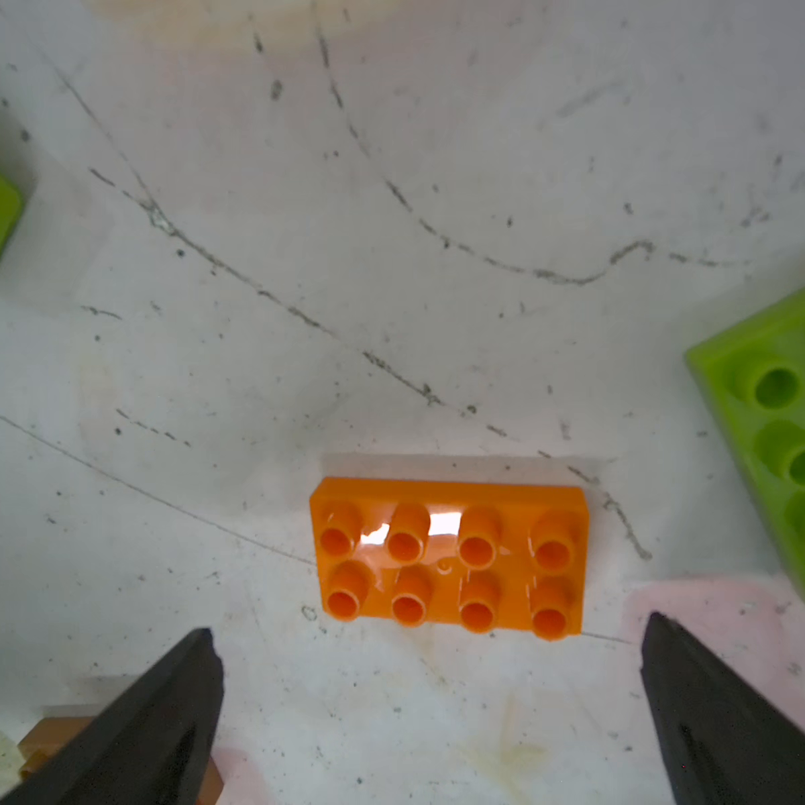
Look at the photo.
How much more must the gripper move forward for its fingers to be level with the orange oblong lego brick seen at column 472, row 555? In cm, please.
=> 1.2 centimeters.
